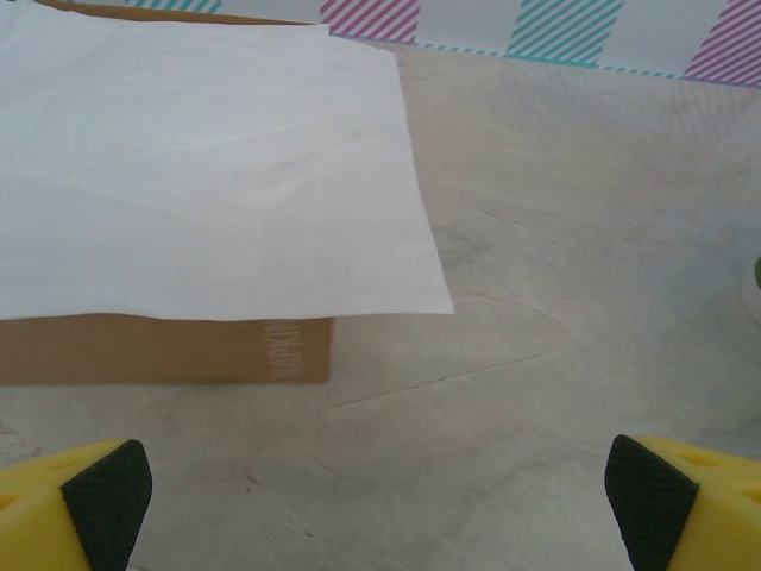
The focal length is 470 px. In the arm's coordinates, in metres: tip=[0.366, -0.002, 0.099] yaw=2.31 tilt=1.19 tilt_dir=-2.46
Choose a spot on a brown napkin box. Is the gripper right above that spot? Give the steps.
Brown napkin box: at (178, 347)
Spot straight below the gripper: (347, 557)
Offset right in the picture ≈ -0.063 m
Offset up in the picture ≈ 0.057 m
Picture right, in the arm's axes = (cos(yaw), sin(yaw)) = (cos(2.31), sin(2.31)) = (-0.674, 0.739)
Picture up, in the arm's axes = (-sin(yaw), cos(yaw)) = (-0.739, -0.674)
Move = offset right * picture right + offset up * picture up = -0.063 * (-0.674, 0.739) + 0.057 * (-0.739, -0.674) = (0.000, -0.085) m
Goal = tip + move = (0.366, -0.002) + (0.000, -0.085) = (0.366, -0.087) m
Distance to move = sqrt(0.000^2 + (-0.085)^2) = 0.085 m
Lined up (within 0.02 m)? 0.085 >= 0.02, so no
